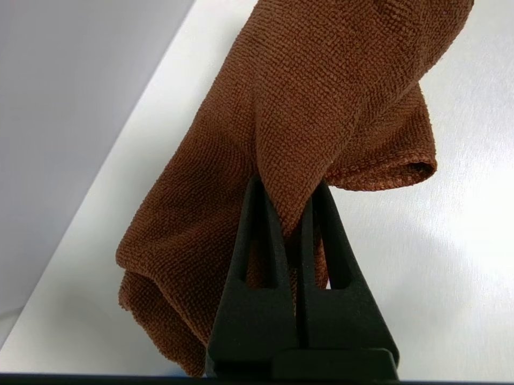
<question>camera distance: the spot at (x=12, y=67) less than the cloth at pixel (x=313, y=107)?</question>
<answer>No.</answer>
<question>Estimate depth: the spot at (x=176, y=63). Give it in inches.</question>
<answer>9.8 inches.</answer>
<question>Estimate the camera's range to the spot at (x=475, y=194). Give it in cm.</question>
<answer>19.6 centimeters.</answer>
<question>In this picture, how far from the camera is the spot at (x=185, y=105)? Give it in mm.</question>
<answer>246 millimeters.</answer>
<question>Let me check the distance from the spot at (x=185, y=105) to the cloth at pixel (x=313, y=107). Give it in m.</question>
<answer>0.159 meters.</answer>
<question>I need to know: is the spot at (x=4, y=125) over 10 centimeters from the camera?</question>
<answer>Yes.</answer>
